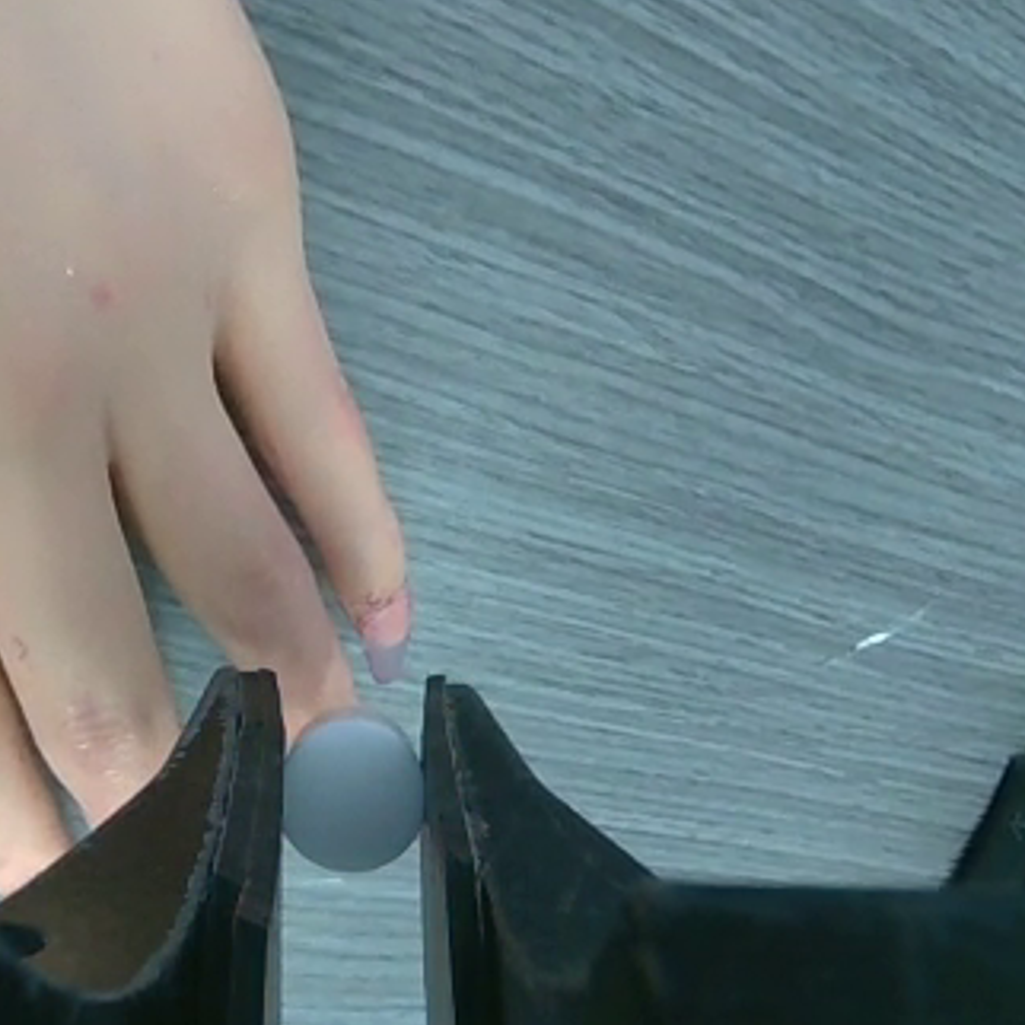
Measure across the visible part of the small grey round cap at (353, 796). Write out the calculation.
Physical size ~ 1.6 cm
Edge pixels: (353, 717), (353, 870)
Size in pixels = 870 - 717 = 153 px
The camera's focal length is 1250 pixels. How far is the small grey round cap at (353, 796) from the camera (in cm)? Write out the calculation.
Depth = focal length * physical size / size in pixels = 1250 * 1.6 / 153 = 13.1 cm
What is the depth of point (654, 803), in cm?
21.9
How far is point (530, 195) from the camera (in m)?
0.174
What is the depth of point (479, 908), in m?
0.080
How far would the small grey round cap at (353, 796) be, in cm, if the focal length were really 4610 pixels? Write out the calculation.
Depth = focal length * physical size / size in pixels = 4610 * 1.6 / 153 = 48.2 cm
